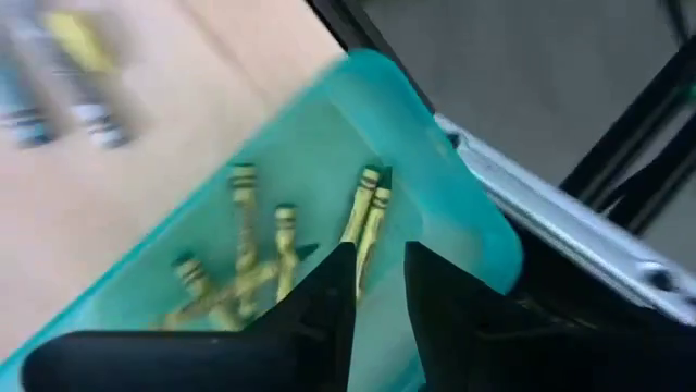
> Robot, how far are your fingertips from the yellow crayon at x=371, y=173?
approximately 0.096 m
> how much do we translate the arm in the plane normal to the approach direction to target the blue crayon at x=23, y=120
left: 0.149 m, then up: 0.036 m
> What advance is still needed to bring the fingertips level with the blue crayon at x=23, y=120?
approximately 0.053 m
